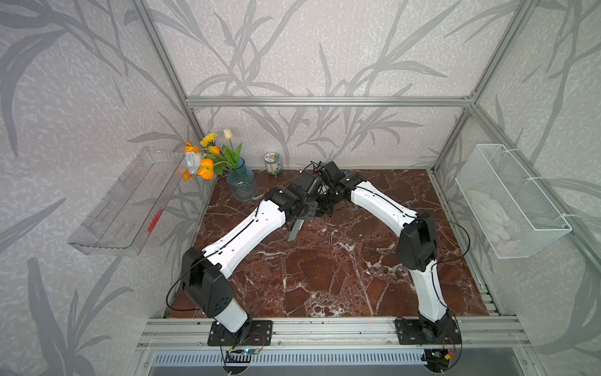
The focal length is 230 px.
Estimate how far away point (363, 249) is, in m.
0.944
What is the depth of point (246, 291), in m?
0.839
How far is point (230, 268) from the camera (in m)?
0.451
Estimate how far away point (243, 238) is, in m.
0.476
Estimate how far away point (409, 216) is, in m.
0.555
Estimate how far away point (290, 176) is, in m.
1.209
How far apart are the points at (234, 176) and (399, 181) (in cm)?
80.2
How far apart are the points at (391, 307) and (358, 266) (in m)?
0.175
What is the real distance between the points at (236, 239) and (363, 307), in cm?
56.3
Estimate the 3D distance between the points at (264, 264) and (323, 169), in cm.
45.9
